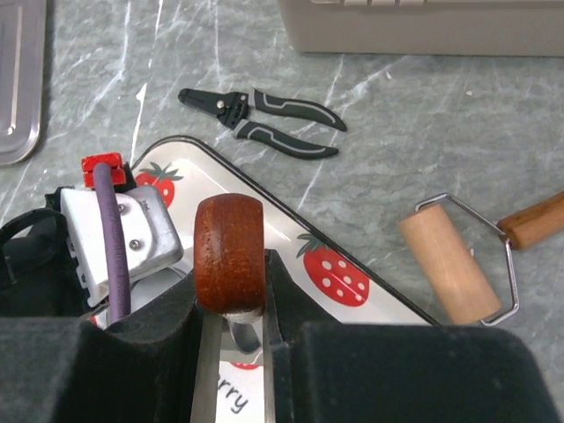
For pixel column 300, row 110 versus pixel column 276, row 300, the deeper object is pixel column 300, row 110.
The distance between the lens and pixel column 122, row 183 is 7.5 in.
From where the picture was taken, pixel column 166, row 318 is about 3.1 in away.
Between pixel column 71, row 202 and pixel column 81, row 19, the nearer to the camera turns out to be pixel column 71, row 202.
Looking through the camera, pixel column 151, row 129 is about 15.8 in away.
